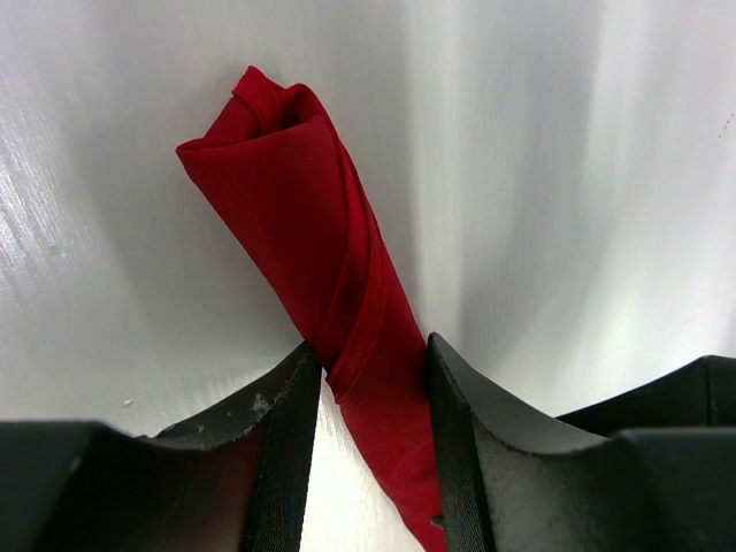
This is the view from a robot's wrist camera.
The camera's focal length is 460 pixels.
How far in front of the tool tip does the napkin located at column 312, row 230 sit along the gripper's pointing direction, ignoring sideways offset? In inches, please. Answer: 0.3
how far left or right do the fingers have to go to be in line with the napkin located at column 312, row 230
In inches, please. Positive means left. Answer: 0.6
